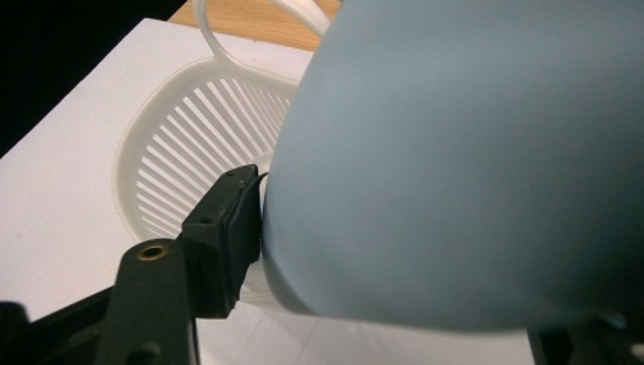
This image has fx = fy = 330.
- Would you say point (166, 28) is behind point (179, 183), depth-wise, from the camera's view? (yes/no)
- yes
- How far would I have to move to get from point (46, 309) to point (179, 183) in a straight line?
- 0.155 meters
- the depth at point (295, 20)?
- 0.355 meters
- distance camera point (56, 151)
- 0.330 meters
- Quick one: point (46, 309) nearer the lens than point (283, 88)? (yes/no)
- no
